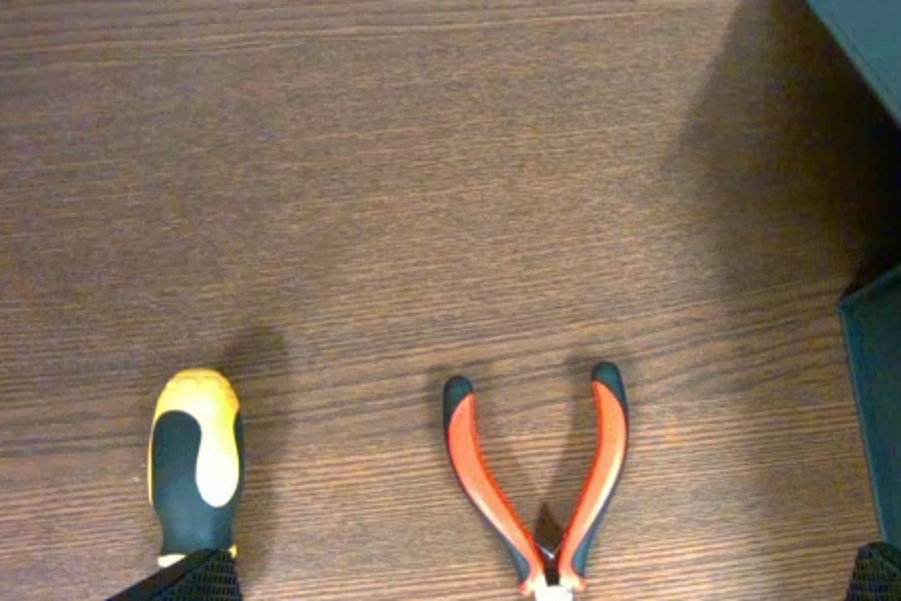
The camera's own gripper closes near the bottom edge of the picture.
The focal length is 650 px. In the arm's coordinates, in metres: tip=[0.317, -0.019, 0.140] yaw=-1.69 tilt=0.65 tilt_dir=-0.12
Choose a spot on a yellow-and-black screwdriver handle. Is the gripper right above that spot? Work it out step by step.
Yellow-and-black screwdriver handle: pixel (193, 458)
Going straight down, the gripper lands at: (542, 522)
Error right in the image ≈ -0.116 m
Error up in the image ≈ 0.020 m
Image right, in the arm's axes = (cos(yaw), sin(yaw)) = (cos(-1.69), sin(-1.69)) = (-0.119, -0.993)
Image up, in the arm's axes = (-sin(yaw), cos(yaw)) = (0.993, -0.119)
Move = error right · image right + error up · image up = -0.116 · (-0.119, -0.993) + 0.020 · (0.993, -0.119) = (0.034, 0.113) m
New position = tip + move = (0.317, -0.019) + (0.034, 0.113) = (0.351, 0.094) m
Distance to move = √(0.034² + 0.113²) = 0.118 m
Lined up (within 0.02 m)? 0.118 ≥ 0.02, so no
